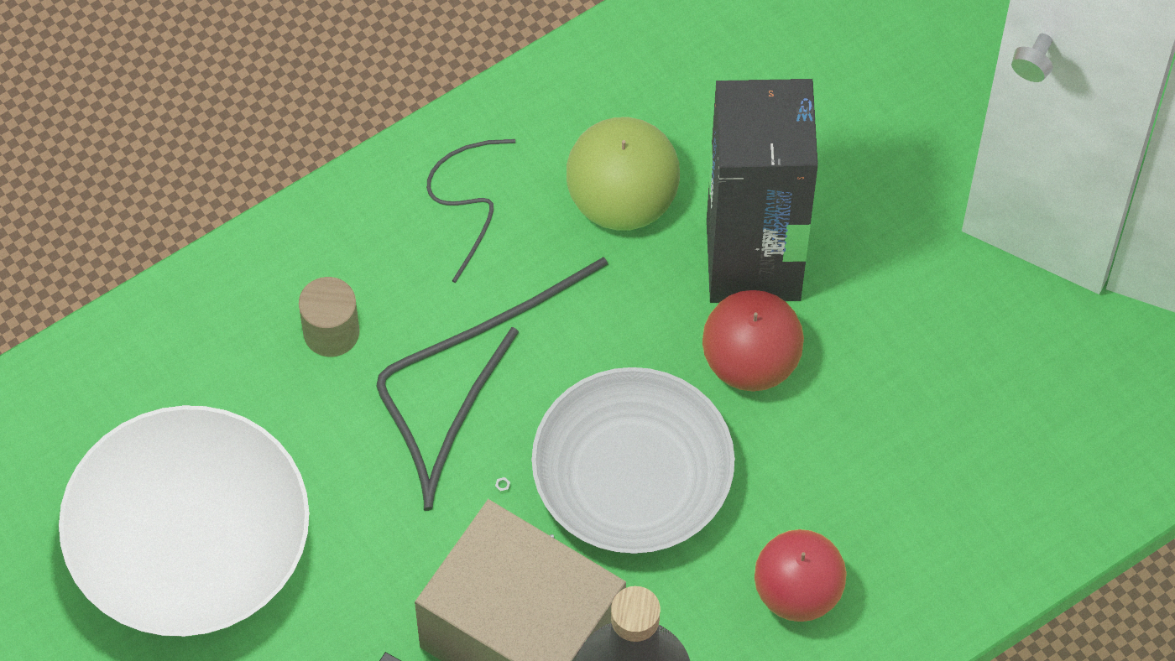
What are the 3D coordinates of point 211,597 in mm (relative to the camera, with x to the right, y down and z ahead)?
(-264, 188, 2514)

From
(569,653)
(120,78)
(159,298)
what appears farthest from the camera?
(120,78)

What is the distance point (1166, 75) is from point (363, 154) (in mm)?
638

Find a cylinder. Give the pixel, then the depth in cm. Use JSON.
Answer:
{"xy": [329, 316], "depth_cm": 256.0}

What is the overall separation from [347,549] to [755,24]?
524mm

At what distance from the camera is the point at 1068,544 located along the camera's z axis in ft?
8.329

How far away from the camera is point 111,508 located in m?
2.531

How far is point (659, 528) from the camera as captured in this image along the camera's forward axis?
2535mm

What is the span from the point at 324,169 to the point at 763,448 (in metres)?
0.394

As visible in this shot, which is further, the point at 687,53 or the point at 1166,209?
the point at 687,53

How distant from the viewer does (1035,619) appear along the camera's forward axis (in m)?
2.516

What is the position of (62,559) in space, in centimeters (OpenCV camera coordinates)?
(-37.1, 16.2, 253.2)

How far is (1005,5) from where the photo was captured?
2.732m

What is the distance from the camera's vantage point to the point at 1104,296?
8.610 feet

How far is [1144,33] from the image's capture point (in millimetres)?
2302

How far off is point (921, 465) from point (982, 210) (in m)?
0.194

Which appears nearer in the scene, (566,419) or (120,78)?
(566,419)

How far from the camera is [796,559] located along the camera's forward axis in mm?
2470
